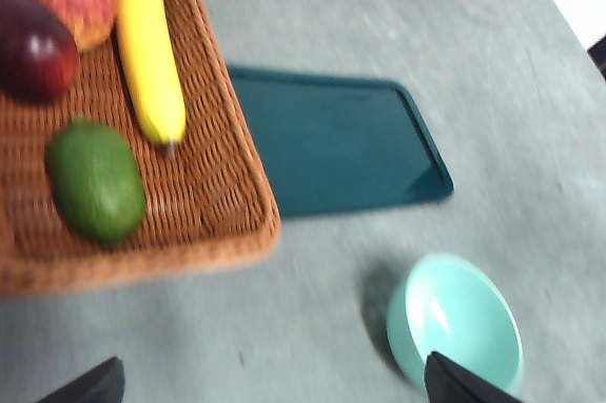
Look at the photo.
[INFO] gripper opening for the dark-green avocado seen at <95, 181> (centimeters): 5.3
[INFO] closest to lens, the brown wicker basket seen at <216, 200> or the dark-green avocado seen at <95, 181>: dark-green avocado
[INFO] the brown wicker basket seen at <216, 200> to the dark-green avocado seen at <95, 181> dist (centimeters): 9.8
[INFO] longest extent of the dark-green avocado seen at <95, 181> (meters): 0.084
